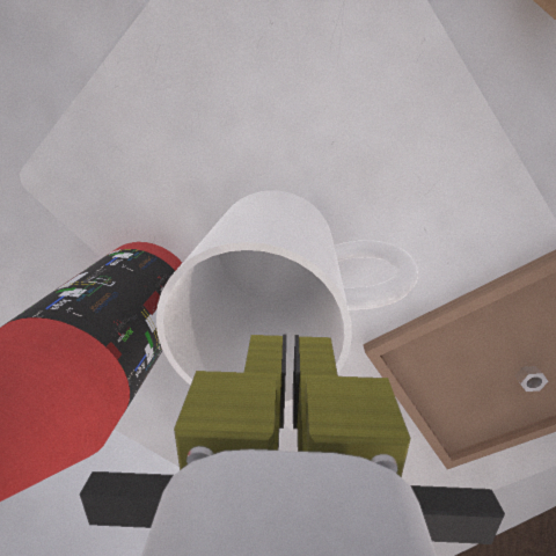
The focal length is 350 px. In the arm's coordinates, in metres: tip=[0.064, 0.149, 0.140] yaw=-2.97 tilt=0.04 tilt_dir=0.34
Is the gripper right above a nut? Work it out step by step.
Nut: pixel (533, 382)
Spot straight below the gripper: (297, 245)
Gap right in the image ≈ 0.179 m
Gap up in the image ≈ -0.098 m
Image right, in the arm's axes = (cos(yaw), sin(yaw)) = (cos(-2.97), sin(-2.97)) = (-0.985, -0.171)
Image up, in the arm's axes = (-sin(yaw), cos(yaw)) = (0.171, -0.985)
Move = gap right * image right + gap up * image up = 0.179 * (-0.985, -0.171) + (-0.098) * (0.171, -0.985) = (-0.193, 0.066) m
Target = tip + move = (0.064, 0.149) + (-0.193, 0.066) = (-0.129, 0.215) m
Distance to move = sqrt((-0.193)^2 + 0.066^2) = 0.204 m
Lined up (within 0.02 m)? 0.204 >= 0.02, so no
